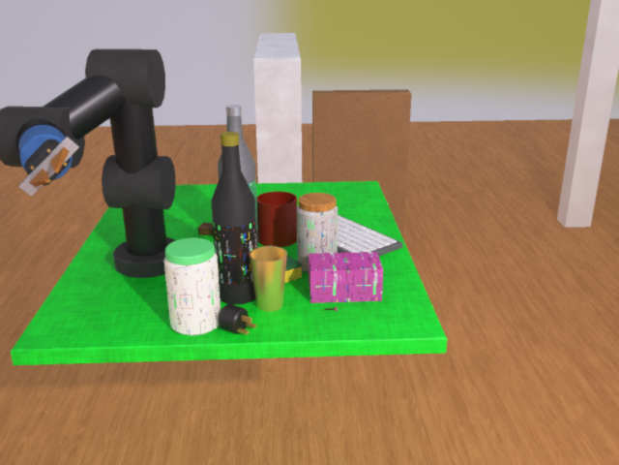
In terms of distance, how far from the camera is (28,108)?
1078 millimetres

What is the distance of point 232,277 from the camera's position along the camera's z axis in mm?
1140

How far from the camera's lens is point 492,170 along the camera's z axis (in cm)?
443.9

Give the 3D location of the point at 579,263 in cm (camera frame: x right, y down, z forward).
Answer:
(128.1, 14.9, 308.2)

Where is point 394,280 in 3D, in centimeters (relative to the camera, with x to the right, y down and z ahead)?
(16.2, 9.2, 124.5)

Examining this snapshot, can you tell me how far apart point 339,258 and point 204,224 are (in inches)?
16.11

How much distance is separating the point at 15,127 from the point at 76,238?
8.053 feet

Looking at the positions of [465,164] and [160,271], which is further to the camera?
[465,164]

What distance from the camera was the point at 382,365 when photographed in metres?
2.325

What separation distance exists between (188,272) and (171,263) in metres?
0.032

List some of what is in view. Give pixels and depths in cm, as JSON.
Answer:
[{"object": "jar", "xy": [315, 226], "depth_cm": 122.1}, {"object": "bottle", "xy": [233, 226], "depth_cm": 110.2}]

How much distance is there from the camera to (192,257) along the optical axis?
101.1 cm

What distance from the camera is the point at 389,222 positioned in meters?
1.517

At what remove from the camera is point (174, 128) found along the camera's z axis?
5.566 m

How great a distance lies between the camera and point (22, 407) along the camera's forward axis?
6.956 ft

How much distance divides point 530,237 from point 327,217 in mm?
2422

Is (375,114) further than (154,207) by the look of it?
Yes

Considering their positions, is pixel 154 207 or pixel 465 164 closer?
pixel 154 207
